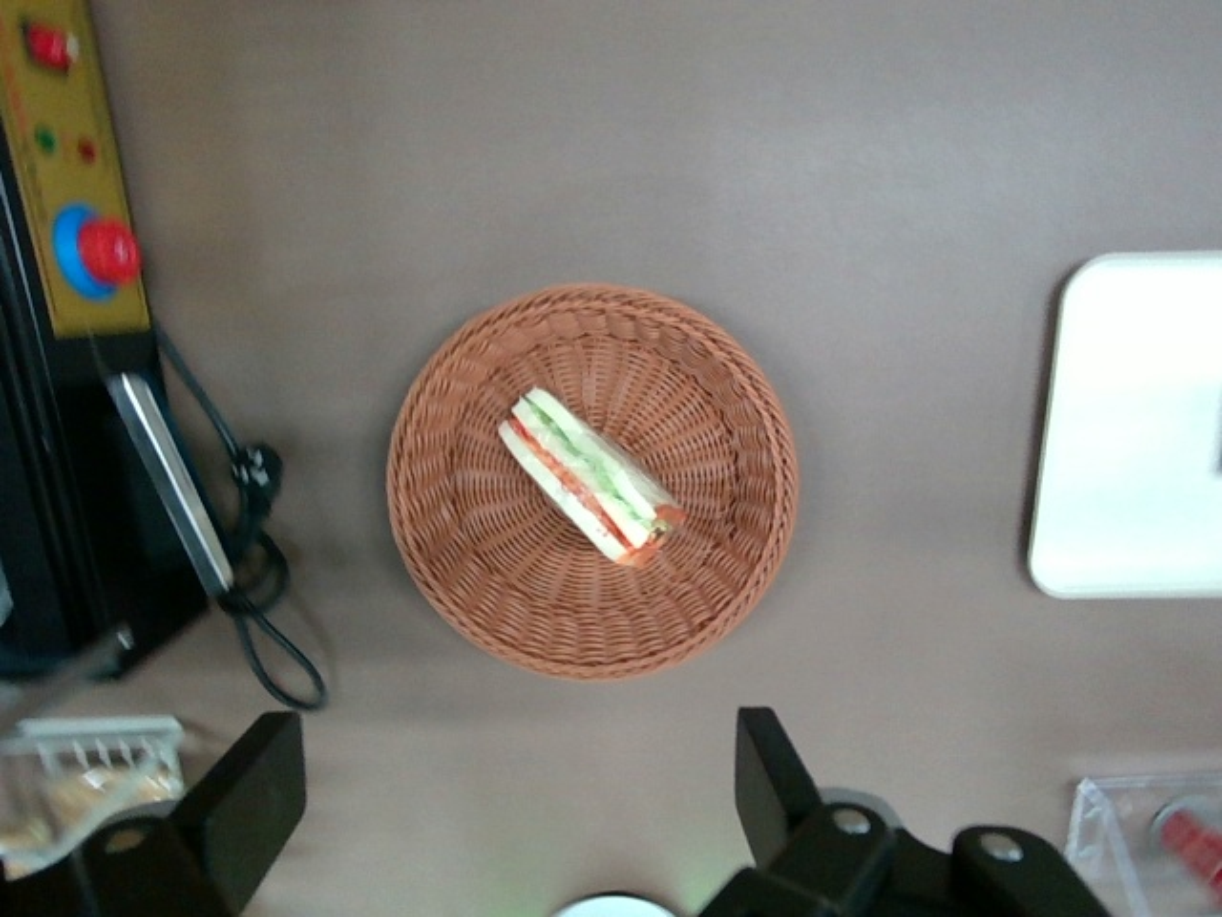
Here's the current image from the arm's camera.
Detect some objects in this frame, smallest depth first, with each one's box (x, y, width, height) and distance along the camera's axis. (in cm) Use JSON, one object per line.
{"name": "red cylindrical object", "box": [25, 23, 53, 50], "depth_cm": 45.5}
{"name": "red cylindrical object", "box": [76, 218, 65, 67], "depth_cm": 47.8}
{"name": "sandwich", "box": [498, 388, 187, 177], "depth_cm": 48.4}
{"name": "brown wicker basket", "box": [388, 285, 410, 395], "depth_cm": 58.9}
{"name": "clear plastic container", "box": [0, 716, 183, 161], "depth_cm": 64.2}
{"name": "clear plastic container", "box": [1065, 774, 157, 143], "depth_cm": 66.7}

